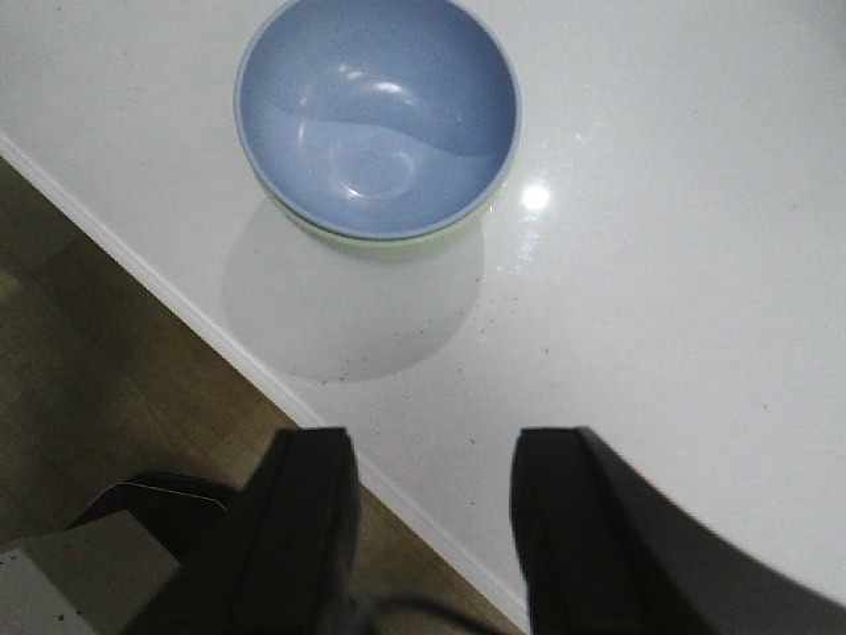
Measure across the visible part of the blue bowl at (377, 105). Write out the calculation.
Real size ≈ 13.1 cm
Edges: (235, 120), (517, 120)
Apparent size = 517 - 235 = 282 px
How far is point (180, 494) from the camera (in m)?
0.98
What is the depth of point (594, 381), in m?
0.33
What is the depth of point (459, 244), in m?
0.36
